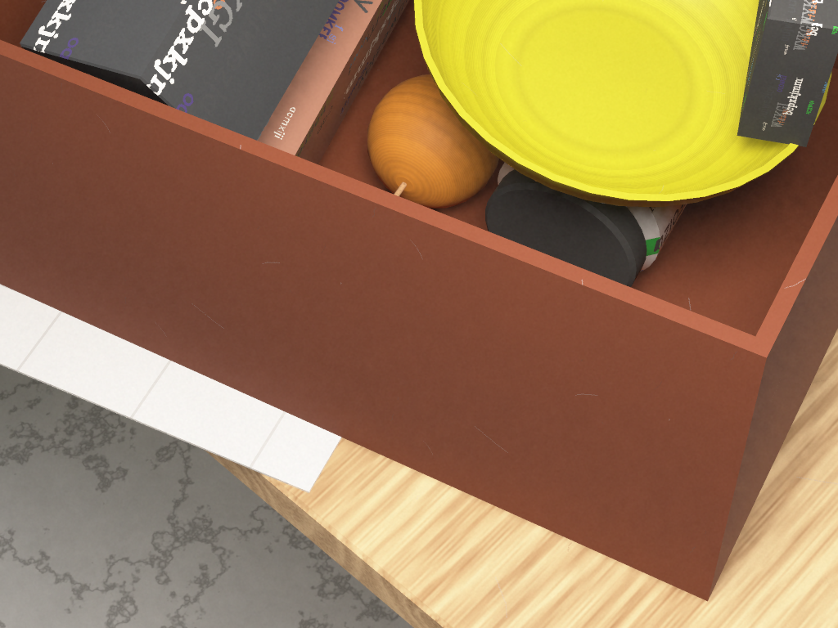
Question: depth check: pixel (575,314) vs pixel (106,307), which is farther
Answer: Comparing pixel (575,314) with pixel (106,307), the object at greater depth is pixel (106,307).

Question: What is the distance between pixel (295,371) and pixel (441,204), measured point to point? A rough figure will do.
Answer: The estimated distance from pixel (441,204) to pixel (295,371) is 5 in.

Question: From where this photo was taken, how far away is pixel (295,371)? A rough figure will do.
Answer: The photo places pixel (295,371) at a depth of 27 in.

